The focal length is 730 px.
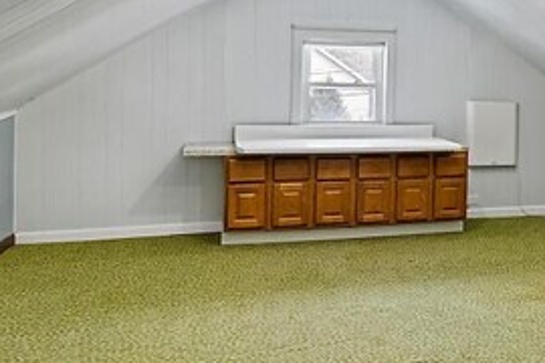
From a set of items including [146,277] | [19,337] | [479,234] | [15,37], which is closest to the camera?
[15,37]

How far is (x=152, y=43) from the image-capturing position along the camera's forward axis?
5.77 metres

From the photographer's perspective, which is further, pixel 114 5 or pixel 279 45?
pixel 279 45

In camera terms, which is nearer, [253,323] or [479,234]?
[253,323]

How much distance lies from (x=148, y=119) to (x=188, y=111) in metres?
0.30

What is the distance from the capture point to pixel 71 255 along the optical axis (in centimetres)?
540

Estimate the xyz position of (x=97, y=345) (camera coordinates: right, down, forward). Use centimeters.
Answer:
(-74, 71, 356)

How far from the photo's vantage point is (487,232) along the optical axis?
5.66 m

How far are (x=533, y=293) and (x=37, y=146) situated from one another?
3716mm

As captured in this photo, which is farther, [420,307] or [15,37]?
[420,307]

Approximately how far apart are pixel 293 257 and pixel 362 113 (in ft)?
5.32

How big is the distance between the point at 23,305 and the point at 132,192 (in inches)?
68.3

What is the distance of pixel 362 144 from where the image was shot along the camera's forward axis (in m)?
5.55

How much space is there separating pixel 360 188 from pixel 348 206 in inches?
6.3

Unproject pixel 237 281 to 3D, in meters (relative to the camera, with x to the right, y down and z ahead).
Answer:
(-0.19, 0.58, 4.58)

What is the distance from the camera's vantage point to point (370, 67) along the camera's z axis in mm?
6097

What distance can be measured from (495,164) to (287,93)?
1915 mm

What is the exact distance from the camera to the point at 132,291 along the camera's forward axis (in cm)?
445

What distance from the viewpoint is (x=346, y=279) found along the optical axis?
4.50 meters

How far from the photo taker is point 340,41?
5953 mm

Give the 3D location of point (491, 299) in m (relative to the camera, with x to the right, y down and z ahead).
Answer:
(1.21, 0.65, 3.95)

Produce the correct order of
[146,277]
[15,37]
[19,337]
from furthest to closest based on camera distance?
[146,277]
[19,337]
[15,37]

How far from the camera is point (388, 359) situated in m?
3.17
